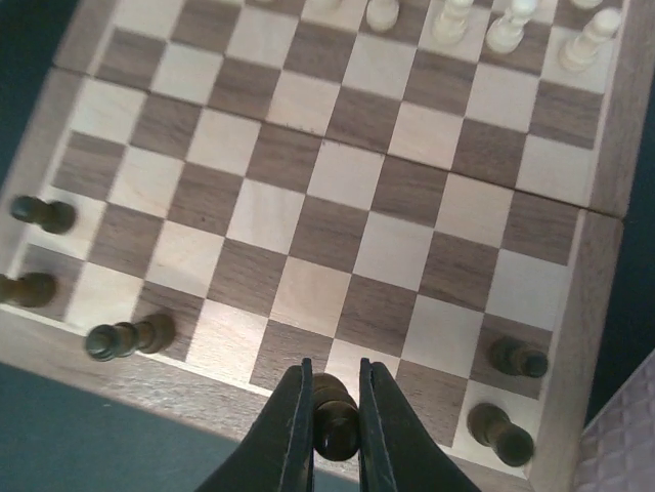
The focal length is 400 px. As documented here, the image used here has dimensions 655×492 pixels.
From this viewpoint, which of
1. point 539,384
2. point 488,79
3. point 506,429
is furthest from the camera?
point 488,79

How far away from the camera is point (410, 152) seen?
188mm

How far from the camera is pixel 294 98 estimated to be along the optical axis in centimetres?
19.5

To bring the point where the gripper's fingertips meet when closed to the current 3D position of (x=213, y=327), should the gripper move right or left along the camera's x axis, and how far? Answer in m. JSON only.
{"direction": "left", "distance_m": 0.053}

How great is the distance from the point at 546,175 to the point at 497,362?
0.289 ft

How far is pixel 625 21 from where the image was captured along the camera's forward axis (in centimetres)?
19.4

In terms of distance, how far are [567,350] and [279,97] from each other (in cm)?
17.5

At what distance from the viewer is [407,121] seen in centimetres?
19.0

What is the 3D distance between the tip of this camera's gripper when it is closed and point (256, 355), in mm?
90

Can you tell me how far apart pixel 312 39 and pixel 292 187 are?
0.252 ft

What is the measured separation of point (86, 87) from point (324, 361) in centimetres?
17.9

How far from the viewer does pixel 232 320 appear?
7.13 inches

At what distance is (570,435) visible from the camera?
168 millimetres

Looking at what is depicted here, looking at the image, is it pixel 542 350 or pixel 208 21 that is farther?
pixel 208 21

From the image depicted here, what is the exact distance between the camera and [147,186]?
0.628ft

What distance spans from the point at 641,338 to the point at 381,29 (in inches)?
7.86

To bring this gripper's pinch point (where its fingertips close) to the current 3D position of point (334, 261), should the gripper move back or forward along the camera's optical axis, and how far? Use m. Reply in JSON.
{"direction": "forward", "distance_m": 0.087}

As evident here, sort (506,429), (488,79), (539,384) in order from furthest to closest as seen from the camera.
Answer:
(488,79)
(539,384)
(506,429)

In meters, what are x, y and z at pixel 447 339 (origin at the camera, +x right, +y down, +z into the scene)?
(0.055, 0.041, 0.176)

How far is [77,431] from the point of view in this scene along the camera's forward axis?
20.0 centimetres

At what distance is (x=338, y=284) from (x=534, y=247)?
9.0 centimetres

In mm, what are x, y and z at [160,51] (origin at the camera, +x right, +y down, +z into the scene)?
(-83, -99, 201)

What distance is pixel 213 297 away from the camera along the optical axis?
0.18m

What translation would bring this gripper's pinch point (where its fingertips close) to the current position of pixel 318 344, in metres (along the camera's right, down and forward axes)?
(-0.005, 0.010, 0.082)

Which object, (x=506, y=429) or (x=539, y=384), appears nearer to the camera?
(x=506, y=429)

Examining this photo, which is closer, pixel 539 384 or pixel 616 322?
pixel 539 384

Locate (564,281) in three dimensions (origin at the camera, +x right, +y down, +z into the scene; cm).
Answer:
(10.7, 1.5, 17.7)
